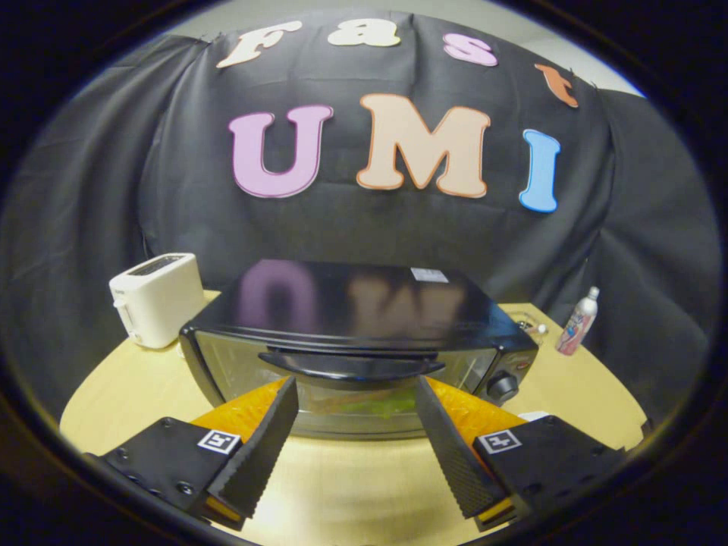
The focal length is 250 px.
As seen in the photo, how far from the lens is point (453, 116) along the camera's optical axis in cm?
51.2

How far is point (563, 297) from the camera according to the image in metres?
0.766

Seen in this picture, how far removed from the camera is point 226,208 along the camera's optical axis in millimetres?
609

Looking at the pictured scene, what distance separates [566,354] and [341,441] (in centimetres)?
54.2

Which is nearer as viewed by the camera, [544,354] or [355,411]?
[355,411]

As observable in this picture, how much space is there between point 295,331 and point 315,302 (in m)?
0.056

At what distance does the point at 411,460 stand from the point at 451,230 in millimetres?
621

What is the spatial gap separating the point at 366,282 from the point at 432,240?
0.427m

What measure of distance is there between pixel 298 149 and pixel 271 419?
655 millimetres

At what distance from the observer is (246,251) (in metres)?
0.660

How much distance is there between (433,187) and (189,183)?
0.713 metres

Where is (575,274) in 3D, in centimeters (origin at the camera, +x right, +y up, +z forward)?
(85.1, 0.7, 72.8)

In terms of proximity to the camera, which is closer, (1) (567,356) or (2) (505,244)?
(1) (567,356)

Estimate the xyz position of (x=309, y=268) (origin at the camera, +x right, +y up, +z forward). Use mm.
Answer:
(-74, 8, 333)

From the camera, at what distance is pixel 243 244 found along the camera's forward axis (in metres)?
0.652

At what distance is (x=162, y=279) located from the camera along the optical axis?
345 millimetres

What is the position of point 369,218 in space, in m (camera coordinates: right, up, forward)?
(0.015, 0.165, 0.633)

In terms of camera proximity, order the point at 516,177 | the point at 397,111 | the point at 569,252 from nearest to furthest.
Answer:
the point at 397,111 < the point at 516,177 < the point at 569,252

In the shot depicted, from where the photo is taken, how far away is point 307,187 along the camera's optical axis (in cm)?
59.6

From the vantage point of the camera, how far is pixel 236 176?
1.889ft

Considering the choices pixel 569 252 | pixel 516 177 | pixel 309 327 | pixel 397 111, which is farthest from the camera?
pixel 569 252

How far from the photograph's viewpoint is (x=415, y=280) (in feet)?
1.057
